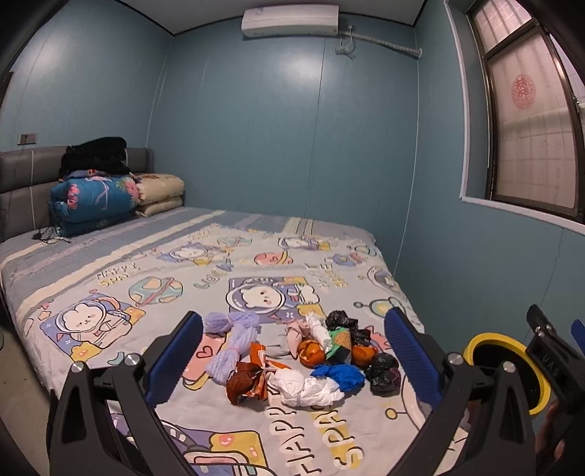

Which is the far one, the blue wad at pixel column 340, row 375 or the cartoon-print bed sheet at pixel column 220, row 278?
The cartoon-print bed sheet.

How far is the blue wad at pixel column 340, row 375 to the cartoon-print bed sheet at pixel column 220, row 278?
0.51 meters.

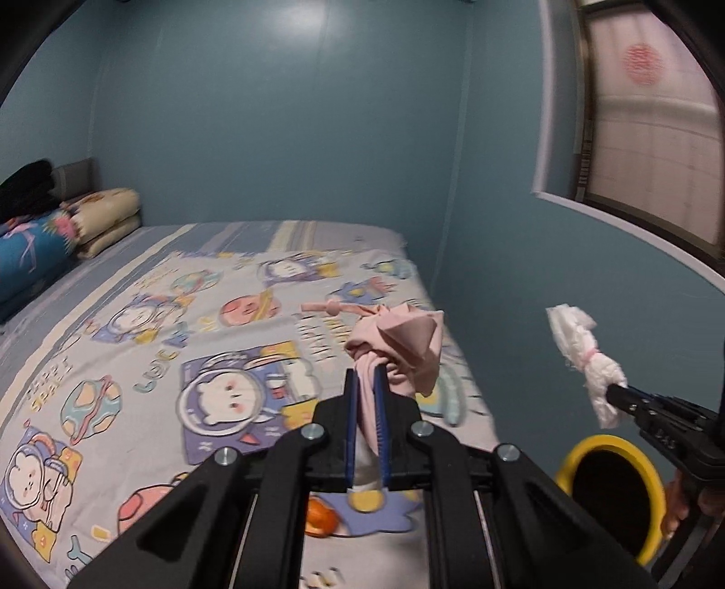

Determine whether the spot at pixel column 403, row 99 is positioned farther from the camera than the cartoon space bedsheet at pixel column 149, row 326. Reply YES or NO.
YES.

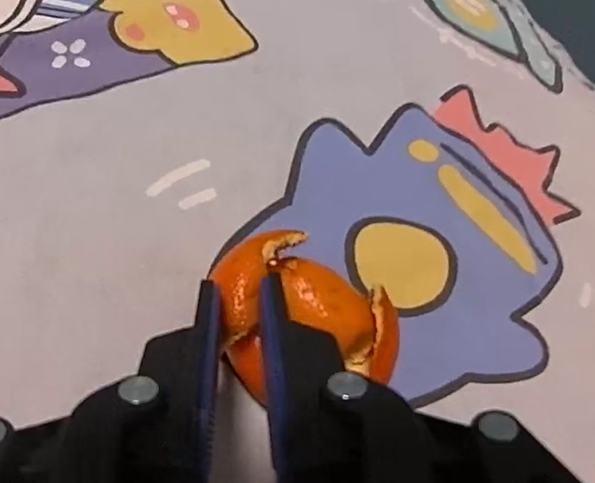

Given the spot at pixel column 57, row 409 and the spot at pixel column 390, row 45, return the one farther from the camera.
The spot at pixel column 390, row 45.

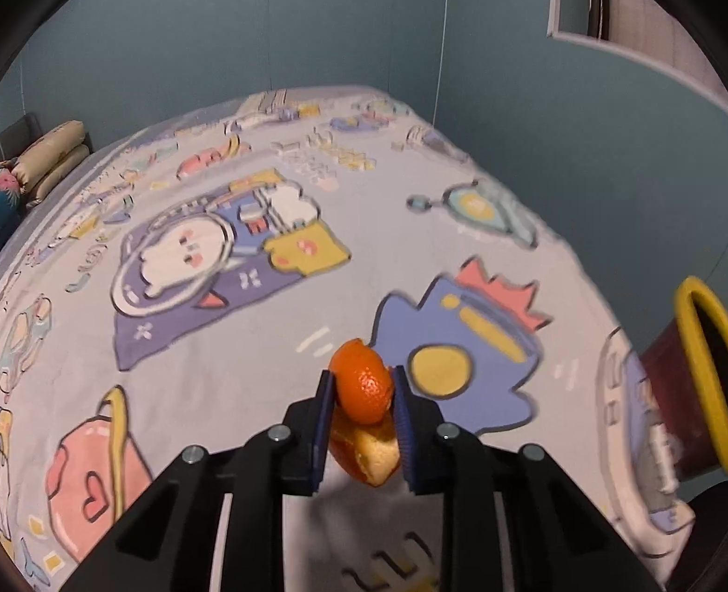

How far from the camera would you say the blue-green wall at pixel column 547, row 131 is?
0.61 meters.

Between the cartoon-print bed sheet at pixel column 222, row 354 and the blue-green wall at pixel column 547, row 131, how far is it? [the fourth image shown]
0.94 meters.

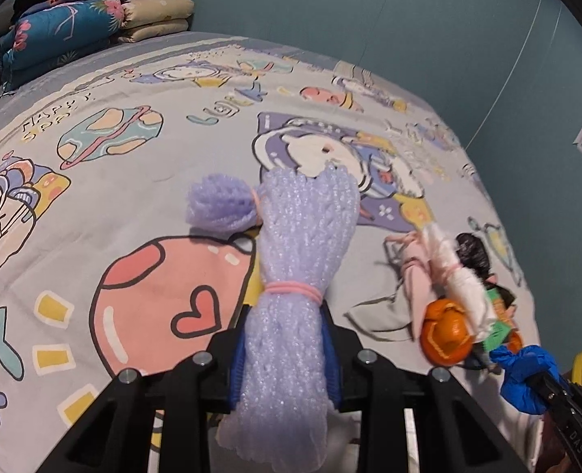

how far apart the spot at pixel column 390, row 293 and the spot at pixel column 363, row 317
0.05 meters.

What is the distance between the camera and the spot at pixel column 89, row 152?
0.23 meters.

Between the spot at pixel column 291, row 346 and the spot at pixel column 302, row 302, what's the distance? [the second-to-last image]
0.04 meters.

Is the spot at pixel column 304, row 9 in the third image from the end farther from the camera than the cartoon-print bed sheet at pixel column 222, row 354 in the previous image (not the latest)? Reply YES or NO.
YES.

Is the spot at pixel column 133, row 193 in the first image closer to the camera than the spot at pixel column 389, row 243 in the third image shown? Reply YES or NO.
NO.

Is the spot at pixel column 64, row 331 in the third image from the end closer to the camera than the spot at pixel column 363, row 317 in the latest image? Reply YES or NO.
YES.

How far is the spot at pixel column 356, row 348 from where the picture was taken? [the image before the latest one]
0.13 meters.

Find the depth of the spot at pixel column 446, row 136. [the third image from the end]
0.23 meters.

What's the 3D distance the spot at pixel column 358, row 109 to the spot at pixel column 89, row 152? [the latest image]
0.55 meters.

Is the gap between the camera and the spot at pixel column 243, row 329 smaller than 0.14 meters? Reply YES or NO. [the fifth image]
YES.

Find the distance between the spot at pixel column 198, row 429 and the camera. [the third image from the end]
0.07 meters.

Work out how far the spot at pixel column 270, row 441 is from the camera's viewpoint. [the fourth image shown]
0.07 meters.

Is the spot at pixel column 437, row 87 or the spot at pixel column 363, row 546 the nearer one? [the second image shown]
The spot at pixel column 363, row 546.

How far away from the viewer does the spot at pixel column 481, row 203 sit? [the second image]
1.16 meters.

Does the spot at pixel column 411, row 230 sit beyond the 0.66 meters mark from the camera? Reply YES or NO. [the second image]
YES.

